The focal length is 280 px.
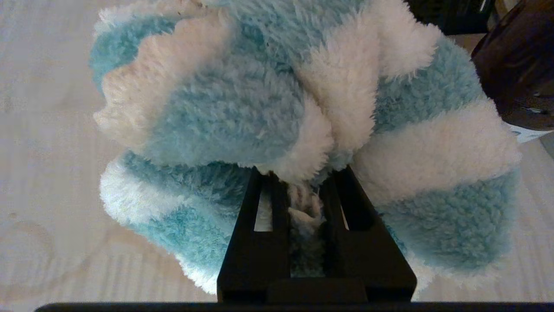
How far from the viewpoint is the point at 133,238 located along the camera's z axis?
0.230 m
